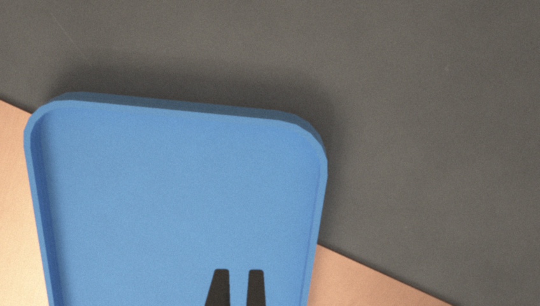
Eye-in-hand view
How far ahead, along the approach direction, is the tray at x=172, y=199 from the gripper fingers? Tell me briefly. 114 mm from the fingertips.
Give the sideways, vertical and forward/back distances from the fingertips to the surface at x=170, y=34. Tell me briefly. 41 mm left, 58 mm up and 120 mm forward, gripper frame.
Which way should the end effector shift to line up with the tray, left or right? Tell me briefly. Left, no doubt.
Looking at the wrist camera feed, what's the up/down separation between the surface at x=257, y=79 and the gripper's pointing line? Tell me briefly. Looks like 36 mm up.
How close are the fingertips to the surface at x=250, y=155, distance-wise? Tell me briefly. Something like 113 mm.
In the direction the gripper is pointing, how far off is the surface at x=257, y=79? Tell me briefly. About 118 mm along the axis.
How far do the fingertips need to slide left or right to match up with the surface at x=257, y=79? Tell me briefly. For the surface at x=257, y=79: 2 mm right.
